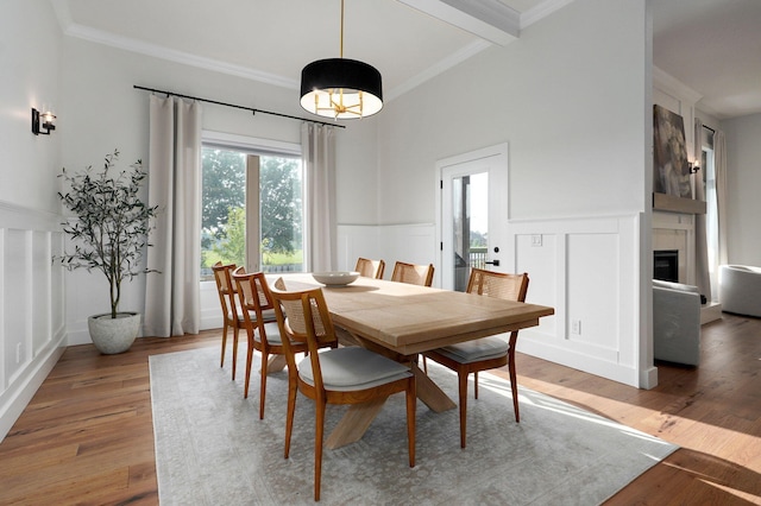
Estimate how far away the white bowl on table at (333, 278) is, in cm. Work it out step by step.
Endpoints: (312, 277), (359, 277)
Actual span ≈ 32.4 cm
Apparent span = 359 - 312 = 47 px
Focal length ≈ 370 px
Depth = focal length * actual span / apparent span = 370 * 32.4 / 47 = 255.1 cm
